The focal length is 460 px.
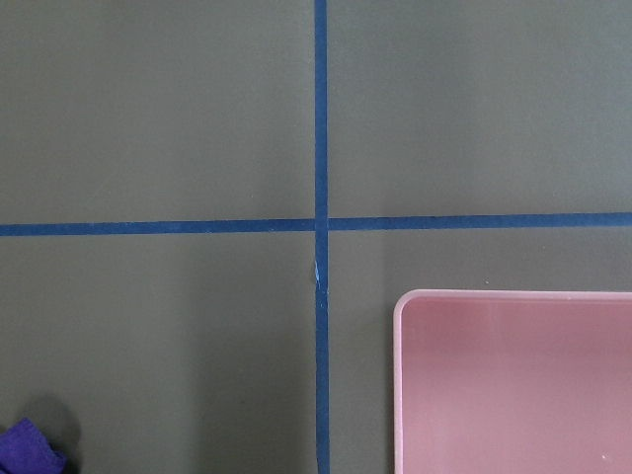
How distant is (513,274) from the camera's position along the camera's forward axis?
0.35 meters

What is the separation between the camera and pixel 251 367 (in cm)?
36.1

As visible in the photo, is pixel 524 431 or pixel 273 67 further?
pixel 273 67

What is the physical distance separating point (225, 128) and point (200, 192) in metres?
0.06

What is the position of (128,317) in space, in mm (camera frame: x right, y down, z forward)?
(-154, 67, 372)

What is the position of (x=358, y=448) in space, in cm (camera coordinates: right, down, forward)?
(3.2, 16.3, 34.9)

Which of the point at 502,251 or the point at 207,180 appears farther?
the point at 207,180

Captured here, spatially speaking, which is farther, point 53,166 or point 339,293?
point 53,166

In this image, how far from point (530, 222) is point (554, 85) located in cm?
11.1

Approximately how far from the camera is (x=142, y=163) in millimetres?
382

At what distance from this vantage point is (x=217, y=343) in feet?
1.20

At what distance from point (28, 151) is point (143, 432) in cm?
25.5

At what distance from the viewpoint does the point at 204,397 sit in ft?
1.19

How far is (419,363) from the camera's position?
1.141 feet

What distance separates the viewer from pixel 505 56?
14.33 inches

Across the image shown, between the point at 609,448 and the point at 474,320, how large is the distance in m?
0.13

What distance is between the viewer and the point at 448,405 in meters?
0.34

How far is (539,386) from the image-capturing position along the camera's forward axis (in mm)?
336

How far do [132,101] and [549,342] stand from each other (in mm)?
384

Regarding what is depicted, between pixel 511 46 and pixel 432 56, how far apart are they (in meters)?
0.06

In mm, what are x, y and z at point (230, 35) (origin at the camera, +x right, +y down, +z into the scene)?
(-73, -169, 384)
